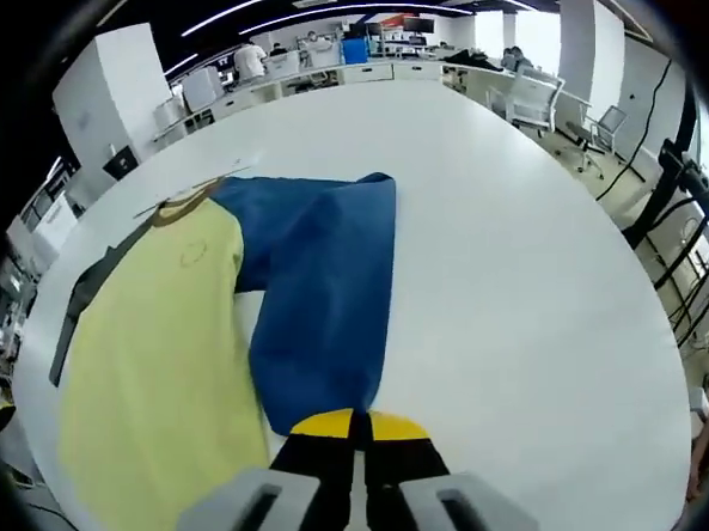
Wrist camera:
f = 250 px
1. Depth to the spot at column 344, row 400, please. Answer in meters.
It's roughly 0.113 m from the lens.
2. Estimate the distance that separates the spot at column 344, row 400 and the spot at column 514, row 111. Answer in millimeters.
Close to 2198 mm.
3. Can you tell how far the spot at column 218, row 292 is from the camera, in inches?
Around 6.9 in.
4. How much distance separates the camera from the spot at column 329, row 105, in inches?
It's roughly 20.3 in from the lens.
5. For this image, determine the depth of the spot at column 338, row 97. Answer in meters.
Close to 0.574 m.
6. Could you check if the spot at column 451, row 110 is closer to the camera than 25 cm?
Nope.
